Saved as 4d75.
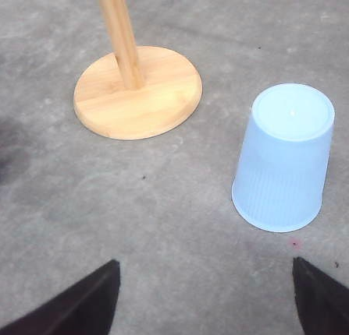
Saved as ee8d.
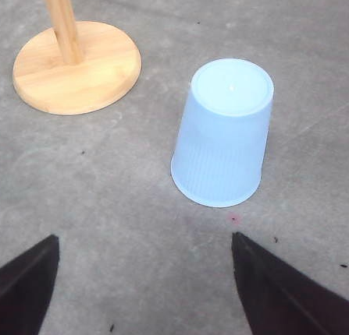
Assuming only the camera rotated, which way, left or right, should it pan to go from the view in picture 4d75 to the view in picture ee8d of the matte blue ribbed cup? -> right
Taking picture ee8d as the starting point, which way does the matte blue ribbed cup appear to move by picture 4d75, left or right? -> right
